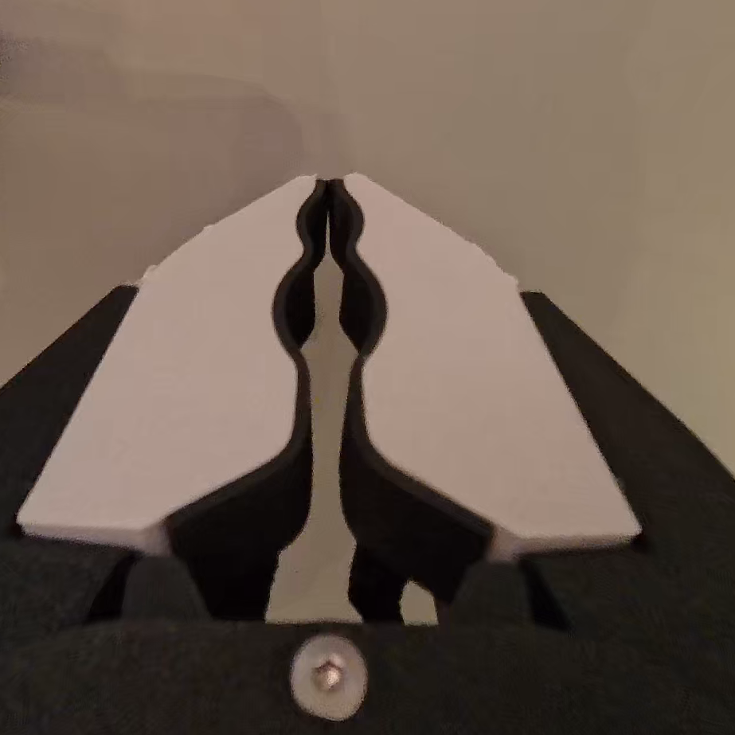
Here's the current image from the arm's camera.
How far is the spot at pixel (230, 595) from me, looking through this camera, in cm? Depth: 20.1 cm.
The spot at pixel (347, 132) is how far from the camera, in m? About 0.151 m from the camera.
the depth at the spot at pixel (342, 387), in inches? About 7.0 in.
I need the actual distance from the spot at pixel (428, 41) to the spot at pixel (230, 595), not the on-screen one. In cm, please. About 16.2 cm, straight-line.
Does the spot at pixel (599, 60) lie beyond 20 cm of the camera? no
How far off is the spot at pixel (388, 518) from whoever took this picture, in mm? The camera is 75 mm from the spot at pixel (388, 518).
